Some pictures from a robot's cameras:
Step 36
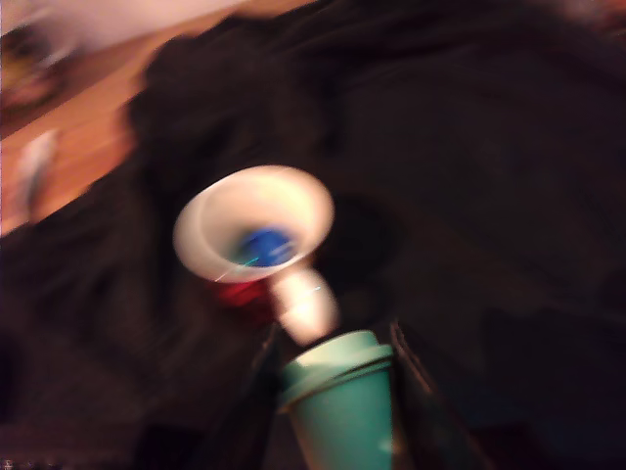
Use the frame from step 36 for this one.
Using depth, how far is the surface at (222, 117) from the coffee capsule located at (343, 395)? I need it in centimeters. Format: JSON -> {"result_cm": 35.0}
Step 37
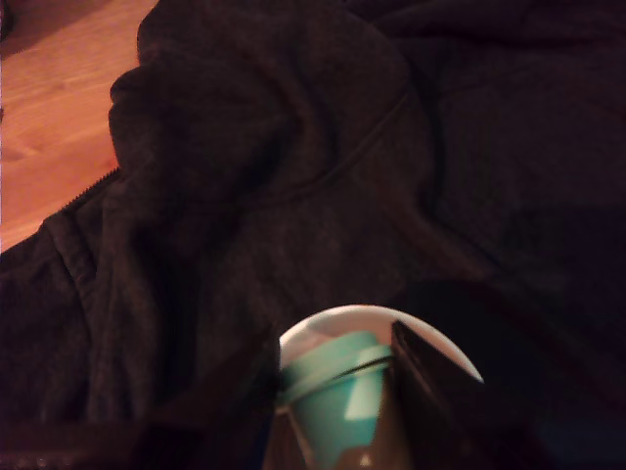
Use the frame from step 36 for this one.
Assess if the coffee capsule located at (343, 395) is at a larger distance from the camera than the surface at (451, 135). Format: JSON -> {"result": false}
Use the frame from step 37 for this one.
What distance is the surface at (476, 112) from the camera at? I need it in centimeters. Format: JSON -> {"result_cm": 28.5}
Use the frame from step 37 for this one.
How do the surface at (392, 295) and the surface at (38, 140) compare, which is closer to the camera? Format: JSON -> {"result": "surface at (392, 295)"}
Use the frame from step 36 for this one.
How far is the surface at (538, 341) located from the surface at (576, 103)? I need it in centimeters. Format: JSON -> {"result_cm": 25.1}
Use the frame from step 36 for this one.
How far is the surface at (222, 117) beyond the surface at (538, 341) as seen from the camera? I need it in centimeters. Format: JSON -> {"result_cm": 12.0}
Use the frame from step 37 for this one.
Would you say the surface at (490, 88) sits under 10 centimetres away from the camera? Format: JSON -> {"result": false}
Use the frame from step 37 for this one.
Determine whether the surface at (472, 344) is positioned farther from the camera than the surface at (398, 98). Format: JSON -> {"result": false}
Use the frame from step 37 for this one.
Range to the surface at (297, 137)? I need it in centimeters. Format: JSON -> {"result_cm": 25.6}
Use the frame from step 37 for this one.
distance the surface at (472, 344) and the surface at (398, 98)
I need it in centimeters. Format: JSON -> {"result_cm": 14.5}
